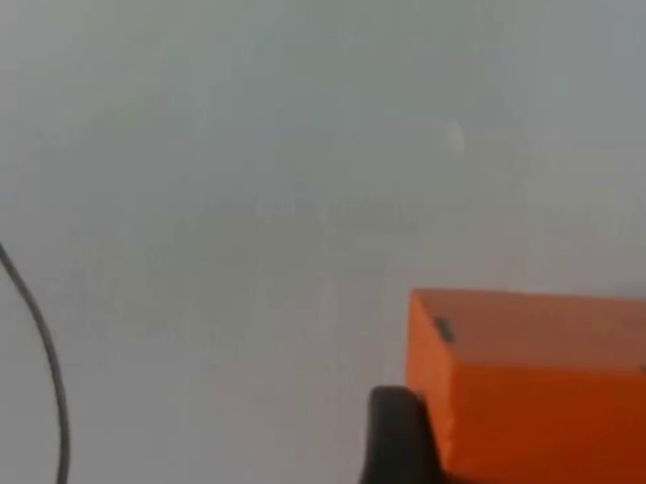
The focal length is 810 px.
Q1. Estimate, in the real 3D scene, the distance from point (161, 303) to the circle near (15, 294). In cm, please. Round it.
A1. Straight line: 3 centimetres.

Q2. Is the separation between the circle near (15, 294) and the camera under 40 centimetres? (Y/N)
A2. Y

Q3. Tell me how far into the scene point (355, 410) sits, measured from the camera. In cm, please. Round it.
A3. Depth: 18 centimetres.

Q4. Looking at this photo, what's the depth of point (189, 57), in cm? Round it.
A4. Somewhere near 18 centimetres.

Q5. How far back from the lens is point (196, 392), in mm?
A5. About 184 millimetres.

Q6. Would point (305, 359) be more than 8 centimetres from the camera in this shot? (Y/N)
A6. Y

